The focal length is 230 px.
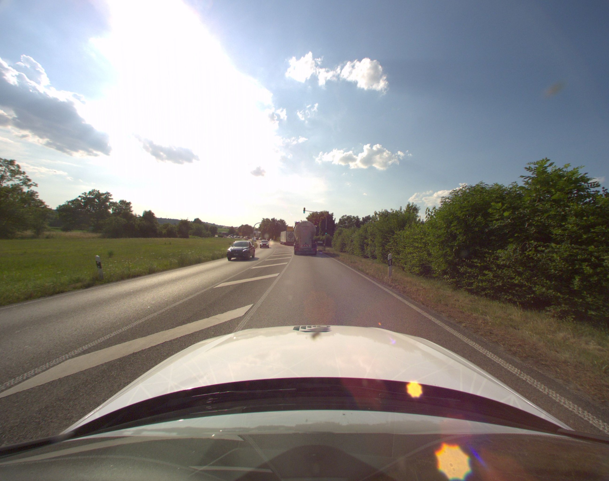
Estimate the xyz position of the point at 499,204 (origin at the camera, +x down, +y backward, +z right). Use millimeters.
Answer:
(-1100, -7245, 6053)

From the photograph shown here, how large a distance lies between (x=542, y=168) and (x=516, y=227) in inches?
58.2

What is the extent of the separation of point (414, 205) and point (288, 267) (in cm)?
1636

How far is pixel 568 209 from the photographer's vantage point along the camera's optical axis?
4.62 metres

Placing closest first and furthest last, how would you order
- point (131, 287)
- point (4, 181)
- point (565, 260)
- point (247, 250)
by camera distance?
point (565, 260)
point (131, 287)
point (247, 250)
point (4, 181)

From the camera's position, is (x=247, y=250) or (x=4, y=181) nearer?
(x=247, y=250)

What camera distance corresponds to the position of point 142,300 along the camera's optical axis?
5.82 metres

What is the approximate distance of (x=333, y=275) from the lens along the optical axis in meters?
10.2

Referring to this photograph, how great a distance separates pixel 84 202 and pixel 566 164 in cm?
10076

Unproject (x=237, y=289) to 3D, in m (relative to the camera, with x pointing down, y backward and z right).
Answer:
(1.57, -7.15, -2.22)

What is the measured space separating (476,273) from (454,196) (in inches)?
108

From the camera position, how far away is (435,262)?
8.20 meters

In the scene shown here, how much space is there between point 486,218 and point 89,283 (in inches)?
500

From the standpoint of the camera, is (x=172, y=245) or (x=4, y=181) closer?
(x=172, y=245)

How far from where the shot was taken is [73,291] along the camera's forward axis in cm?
694

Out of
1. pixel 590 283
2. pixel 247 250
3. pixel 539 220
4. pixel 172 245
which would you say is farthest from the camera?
pixel 172 245

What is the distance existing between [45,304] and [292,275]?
7.34 metres

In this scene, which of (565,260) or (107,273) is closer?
(565,260)

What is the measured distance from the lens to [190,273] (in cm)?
1075

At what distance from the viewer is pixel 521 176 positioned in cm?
543

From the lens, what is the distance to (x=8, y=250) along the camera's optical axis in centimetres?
1799

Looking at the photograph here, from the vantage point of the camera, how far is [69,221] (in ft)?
230

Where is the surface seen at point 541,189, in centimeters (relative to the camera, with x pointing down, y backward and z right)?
(-115, -536, 546)
